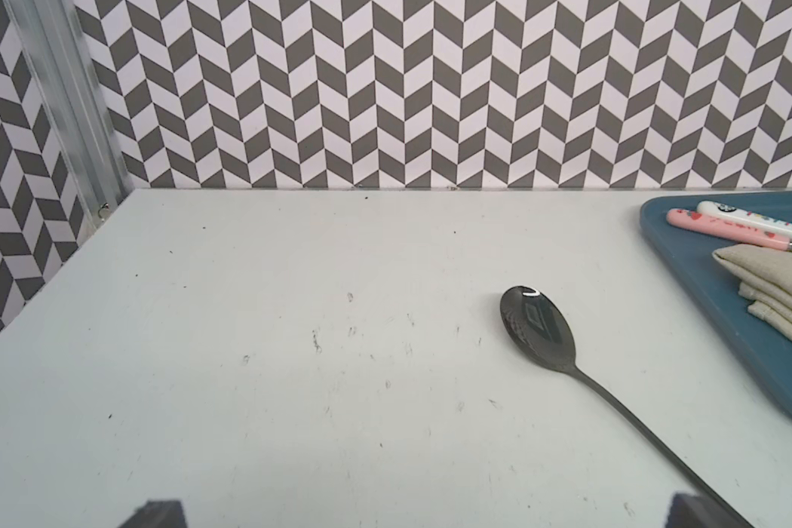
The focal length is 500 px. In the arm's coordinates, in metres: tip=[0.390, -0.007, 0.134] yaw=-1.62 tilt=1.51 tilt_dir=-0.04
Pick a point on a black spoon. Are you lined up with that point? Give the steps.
Black spoon: pixel (536, 325)
Where the gripper would land if lowered straight down: below the image
Error right in the image: about 0.080 m
Error up in the image: about 0.161 m
Image right, in the arm's axes = (cos(yaw), sin(yaw)) = (cos(-1.62), sin(-1.62)) = (-0.049, -0.999)
Image up, in the arm's axes = (-sin(yaw), cos(yaw)) = (0.999, -0.049)
Move = error right * image right + error up * image up = 0.080 * (-0.049, -0.999) + 0.161 * (0.999, -0.049) = (0.157, -0.088) m
Target = tip + move = (0.390, -0.007) + (0.157, -0.088) = (0.547, -0.095) m
Distance to move = sqrt(0.157^2 + (-0.088)^2) = 0.180 m
Lined up (within 0.02 m)? 0.180 >= 0.02, so no
